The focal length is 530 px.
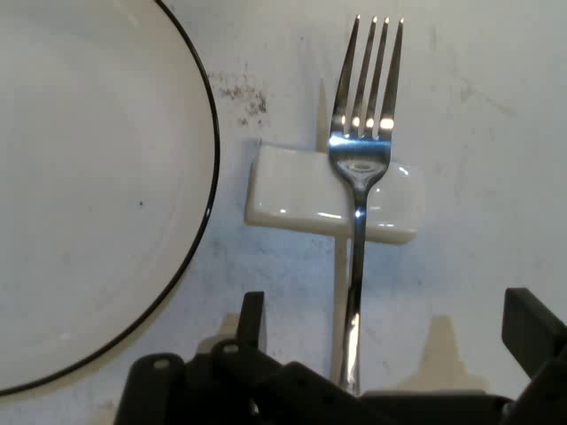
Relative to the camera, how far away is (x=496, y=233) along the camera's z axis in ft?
0.799

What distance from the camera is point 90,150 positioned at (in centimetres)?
22.9

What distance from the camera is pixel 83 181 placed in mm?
226

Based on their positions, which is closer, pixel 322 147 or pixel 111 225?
pixel 111 225

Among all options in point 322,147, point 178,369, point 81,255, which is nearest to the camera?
point 178,369

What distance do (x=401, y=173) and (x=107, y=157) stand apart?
0.128m

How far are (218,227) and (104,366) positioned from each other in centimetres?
7.2

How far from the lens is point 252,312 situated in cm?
15.5

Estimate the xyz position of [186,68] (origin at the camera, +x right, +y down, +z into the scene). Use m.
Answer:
(-0.041, -0.061, 0.227)

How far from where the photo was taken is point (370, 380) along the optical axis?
224 mm

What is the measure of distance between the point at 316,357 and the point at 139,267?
81 mm

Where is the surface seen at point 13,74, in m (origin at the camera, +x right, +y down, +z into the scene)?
(-0.116, -0.059, 0.232)

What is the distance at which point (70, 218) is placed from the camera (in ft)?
0.728

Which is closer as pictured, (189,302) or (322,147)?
(189,302)

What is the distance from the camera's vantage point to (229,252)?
23.0cm

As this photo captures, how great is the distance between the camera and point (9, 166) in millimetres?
225

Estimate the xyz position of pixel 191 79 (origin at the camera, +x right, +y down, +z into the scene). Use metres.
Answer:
(-0.039, -0.056, 0.227)

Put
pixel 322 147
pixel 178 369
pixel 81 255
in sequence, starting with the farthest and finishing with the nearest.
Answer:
pixel 322 147 → pixel 81 255 → pixel 178 369

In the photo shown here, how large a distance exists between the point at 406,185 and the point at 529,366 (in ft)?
0.348

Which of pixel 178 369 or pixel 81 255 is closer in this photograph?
pixel 178 369

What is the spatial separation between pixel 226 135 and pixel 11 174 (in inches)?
3.57

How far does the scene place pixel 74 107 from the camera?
0.760 feet

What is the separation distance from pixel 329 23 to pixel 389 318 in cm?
14.1
